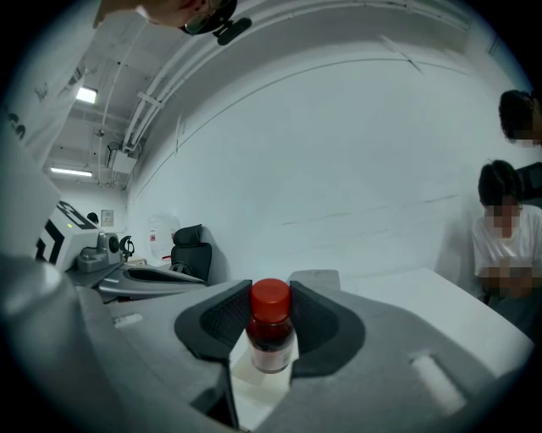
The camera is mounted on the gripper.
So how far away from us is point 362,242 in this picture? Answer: Point 362,242 sits about 52.5 centimetres away.
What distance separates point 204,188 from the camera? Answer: Maybe 97.5 centimetres.
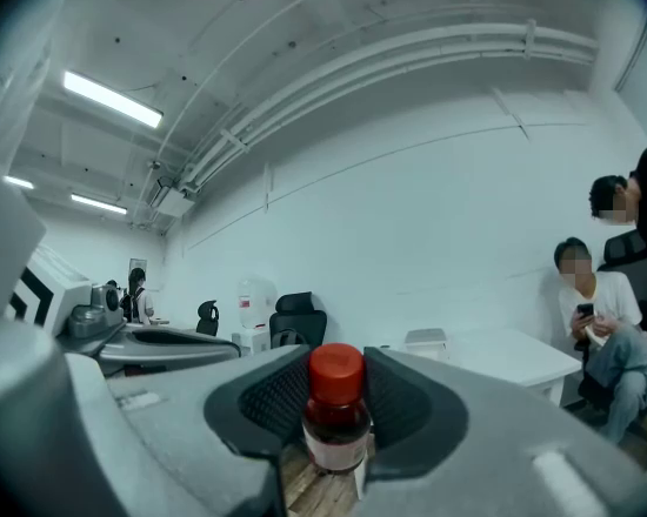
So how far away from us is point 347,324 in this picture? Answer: Point 347,324 sits about 124.5 centimetres away.
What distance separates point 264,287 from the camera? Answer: Maybe 161.3 centimetres.
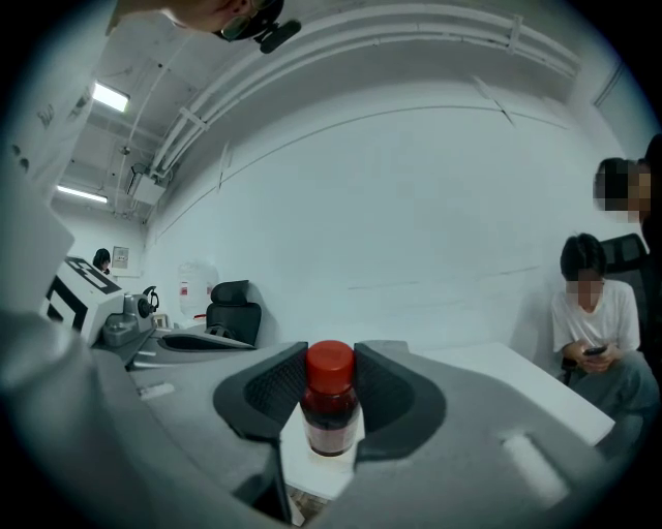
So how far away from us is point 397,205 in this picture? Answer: Point 397,205 sits about 72.0 centimetres away.
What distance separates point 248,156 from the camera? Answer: Maybe 119.3 centimetres.
